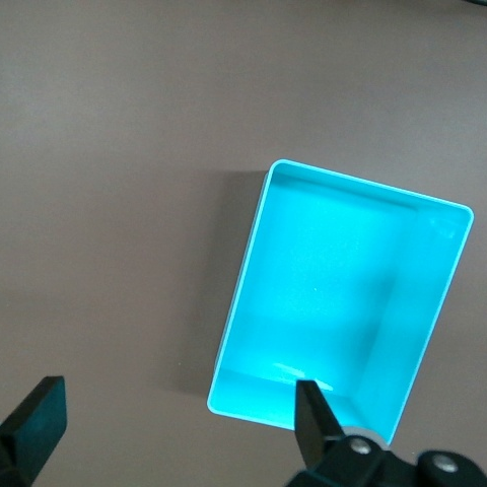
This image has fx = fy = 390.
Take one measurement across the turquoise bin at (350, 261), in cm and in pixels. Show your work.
Actual size ≈ 25.1 cm
Opposite edges: (238, 282), (430, 333)
Size in pixels = √((430 − 238)² + (333 − 282)²) = 199 px
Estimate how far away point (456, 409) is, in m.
0.595
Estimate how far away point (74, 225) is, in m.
0.551
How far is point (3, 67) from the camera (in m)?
0.516
